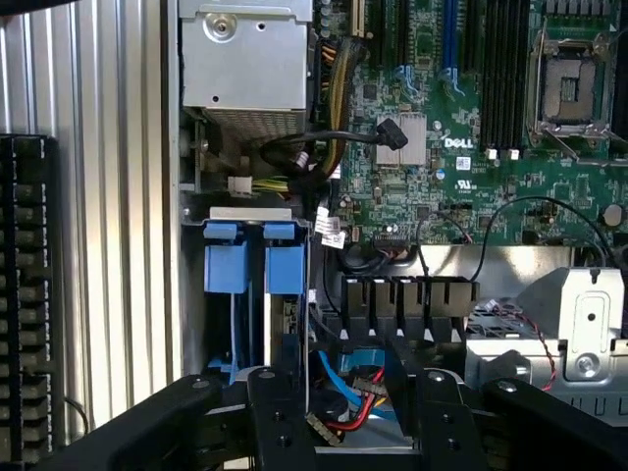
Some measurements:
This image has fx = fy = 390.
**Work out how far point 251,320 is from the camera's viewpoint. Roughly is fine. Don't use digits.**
Twenty-six centimetres

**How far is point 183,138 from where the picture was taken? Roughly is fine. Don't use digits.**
Twenty centimetres

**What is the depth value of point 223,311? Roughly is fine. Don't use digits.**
Twenty-five centimetres

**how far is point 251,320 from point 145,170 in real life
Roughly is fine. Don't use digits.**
Twenty centimetres

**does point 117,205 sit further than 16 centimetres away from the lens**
Yes

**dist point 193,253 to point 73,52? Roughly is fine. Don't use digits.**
Twenty-seven centimetres

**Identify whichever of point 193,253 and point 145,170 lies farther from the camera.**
Point 145,170

